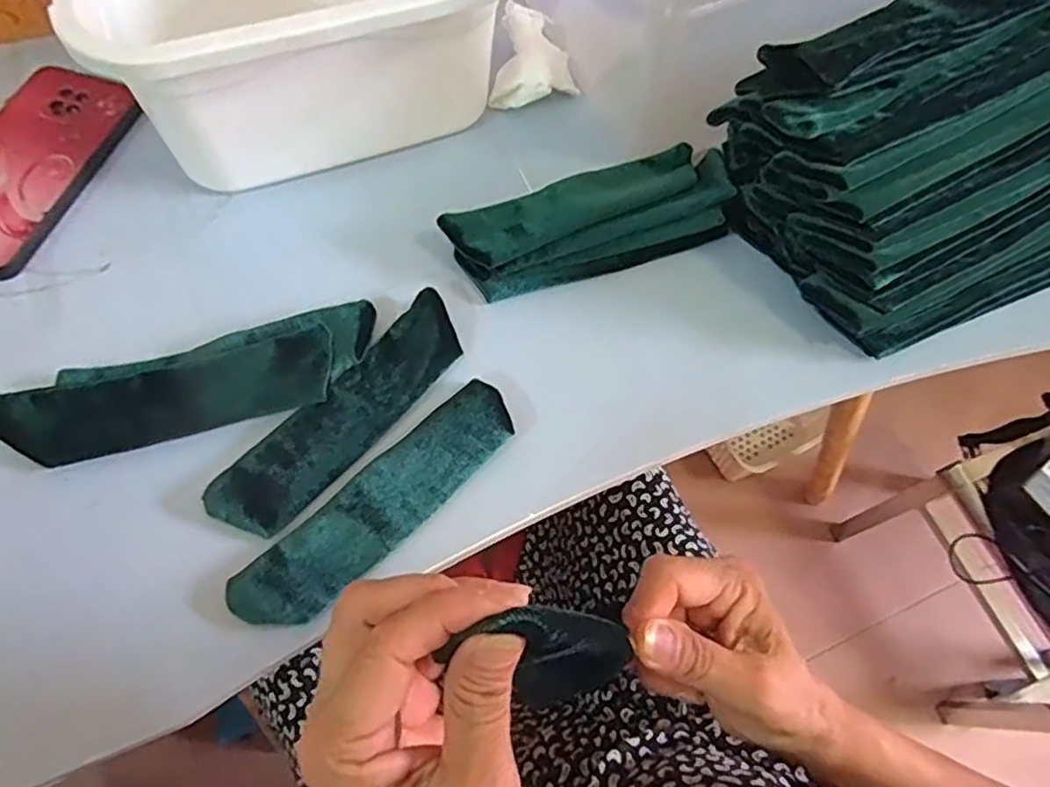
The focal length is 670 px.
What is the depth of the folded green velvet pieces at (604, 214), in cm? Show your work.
Opposite edges: (457, 263), (731, 181)
Real size ≈ 18.5 cm
Size in pixels = √((731 − 457)² + (263 − 181)²) = 286 px
Depth = focal length × real size ÷ size in pixels = 670 × 18.5 ÷ 286 = 43.3 cm
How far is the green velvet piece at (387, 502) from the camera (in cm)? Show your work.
Opposite edges: (245, 622), (504, 405)
Real size ≈ 17.9 cm
Size in pixels = √((504 − 245)² + (622 − 405)²) = 338 px
Depth = focal length × real size ÷ size in pixels = 670 × 17.9 ÷ 338 = 35.5 cm
